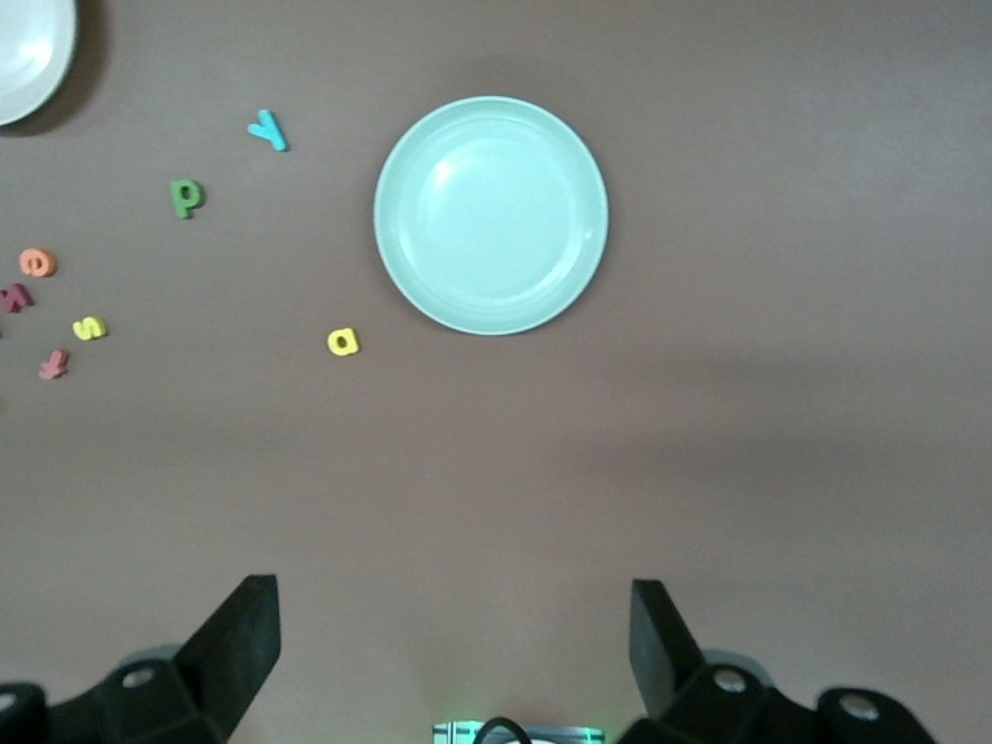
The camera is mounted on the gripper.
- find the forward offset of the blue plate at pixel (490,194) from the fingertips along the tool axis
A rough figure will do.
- Approx. 39 centimetres.
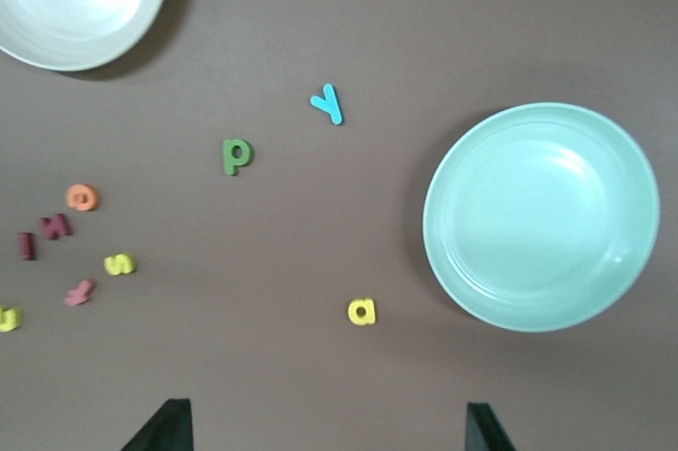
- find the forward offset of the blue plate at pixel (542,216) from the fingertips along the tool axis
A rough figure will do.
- Approx. 26 centimetres.
